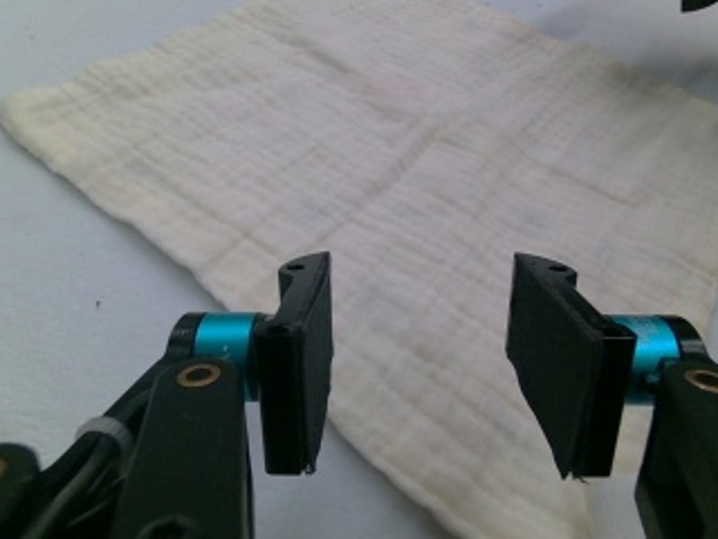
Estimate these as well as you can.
How far into the scene is pixel [584, 144], counting from the camera? I need it in inches. 9.8
Does the camera see pixel [595, 241] at a greater distance than pixel [288, 483]? Reply YES or NO. YES
what is distance of pixel [72, 64] to the camera
I need it in inches. 9.9
What's the straight distance from pixel [54, 284] over to pixel [595, 241]? I need it in inches. 8.1
If I'm looking through this camera, how far away is pixel [54, 284]? I need it in inches. 6.5
Estimate how far from the lens pixel [546, 454] is. I need it in inches. 5.6
